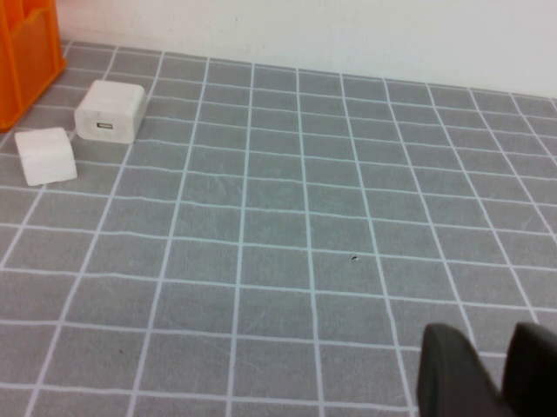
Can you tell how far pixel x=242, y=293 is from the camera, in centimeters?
35.1 centimeters
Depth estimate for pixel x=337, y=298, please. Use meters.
0.359 meters
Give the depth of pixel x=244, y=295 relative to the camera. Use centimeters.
34.9 centimeters
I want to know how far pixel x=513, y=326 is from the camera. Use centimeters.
36.1 centimeters
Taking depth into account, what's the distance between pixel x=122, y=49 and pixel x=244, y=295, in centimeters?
36.1 centimeters
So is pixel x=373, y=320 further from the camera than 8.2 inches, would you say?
yes
